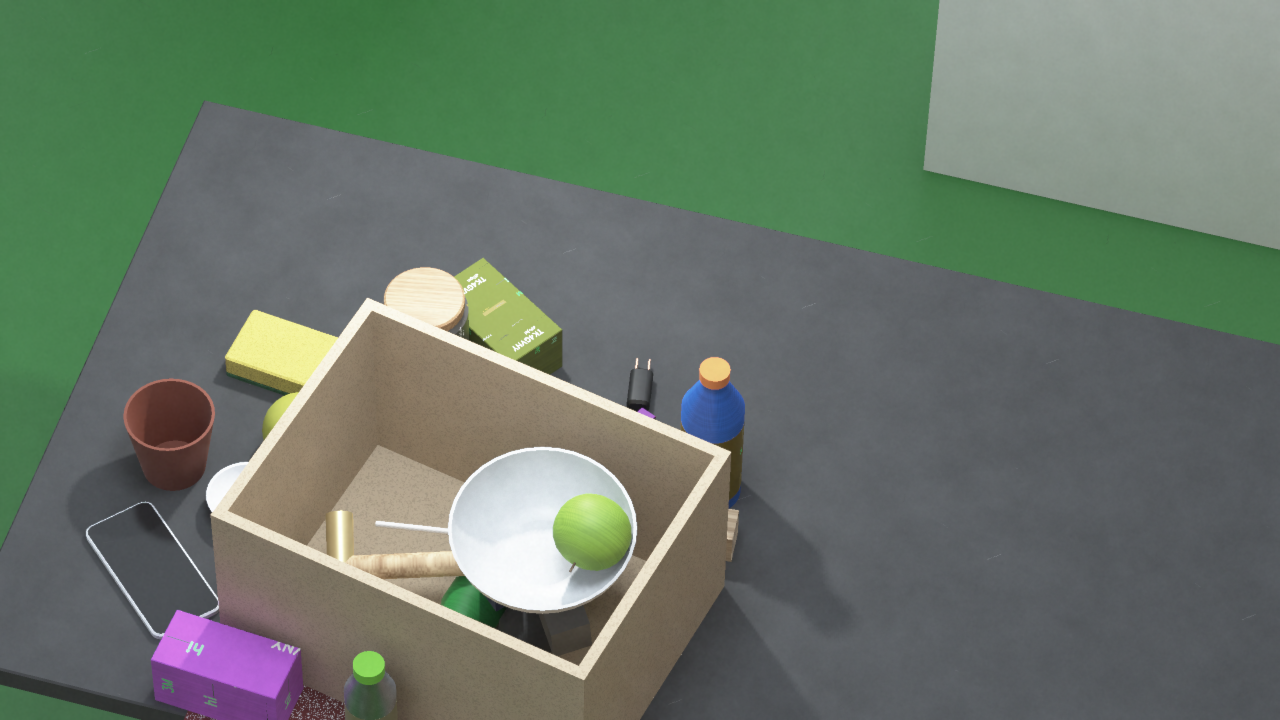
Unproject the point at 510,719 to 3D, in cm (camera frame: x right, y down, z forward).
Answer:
(-12.3, 34.0, 456.7)

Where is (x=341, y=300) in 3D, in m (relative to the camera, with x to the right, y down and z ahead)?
(-0.310, -0.062, 5.010)

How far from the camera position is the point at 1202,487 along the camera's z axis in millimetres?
4877

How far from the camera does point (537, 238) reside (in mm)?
5066

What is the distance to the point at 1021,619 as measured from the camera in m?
4.773

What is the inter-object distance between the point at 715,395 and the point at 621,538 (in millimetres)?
219

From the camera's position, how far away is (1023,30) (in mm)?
5917

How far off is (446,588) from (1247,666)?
0.793 meters

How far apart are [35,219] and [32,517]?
1321 mm

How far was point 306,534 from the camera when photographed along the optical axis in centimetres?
479.6

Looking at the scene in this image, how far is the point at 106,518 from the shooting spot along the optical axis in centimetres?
482.3

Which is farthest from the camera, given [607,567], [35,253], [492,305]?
[35,253]

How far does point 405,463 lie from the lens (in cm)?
487.5

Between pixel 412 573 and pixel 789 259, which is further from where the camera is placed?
pixel 789 259

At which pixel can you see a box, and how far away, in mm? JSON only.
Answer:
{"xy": [225, 671], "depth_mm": 4634}

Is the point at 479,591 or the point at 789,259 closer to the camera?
the point at 479,591

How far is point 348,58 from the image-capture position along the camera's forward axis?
20.590 ft

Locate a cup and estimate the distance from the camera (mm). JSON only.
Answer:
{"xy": [170, 431], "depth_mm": 4879}

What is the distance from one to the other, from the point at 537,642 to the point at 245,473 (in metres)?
0.335
